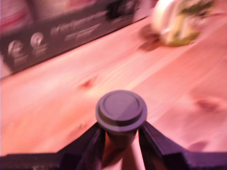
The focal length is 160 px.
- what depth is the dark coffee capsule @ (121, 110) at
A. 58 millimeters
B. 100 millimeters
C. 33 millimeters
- B
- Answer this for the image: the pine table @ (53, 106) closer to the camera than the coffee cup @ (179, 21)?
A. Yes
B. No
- A
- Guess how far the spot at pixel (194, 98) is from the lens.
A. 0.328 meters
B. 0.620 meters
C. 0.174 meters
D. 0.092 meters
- C
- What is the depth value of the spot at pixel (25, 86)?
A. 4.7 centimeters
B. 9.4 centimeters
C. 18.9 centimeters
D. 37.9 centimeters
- C
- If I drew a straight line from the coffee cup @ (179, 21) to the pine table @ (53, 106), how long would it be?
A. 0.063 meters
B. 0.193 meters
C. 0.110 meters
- B
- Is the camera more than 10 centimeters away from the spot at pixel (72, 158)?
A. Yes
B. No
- B
